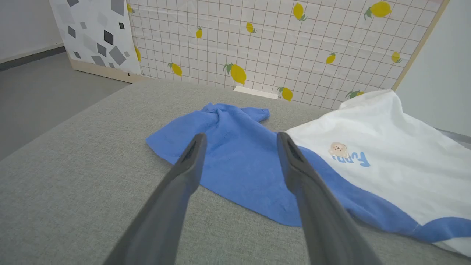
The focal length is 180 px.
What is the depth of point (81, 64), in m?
1.147
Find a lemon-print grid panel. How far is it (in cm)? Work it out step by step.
Location: (294, 48)
Endpoints: (140, 54), (412, 54)
Size in the image = 412 − 140 = 272 px
True size ≈ 125.3 cm
Depth = focal length × true size / size in the image = 180 × 125.3 / 272 = 82.9 cm
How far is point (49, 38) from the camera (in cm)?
131.3
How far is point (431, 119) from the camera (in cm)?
94.2
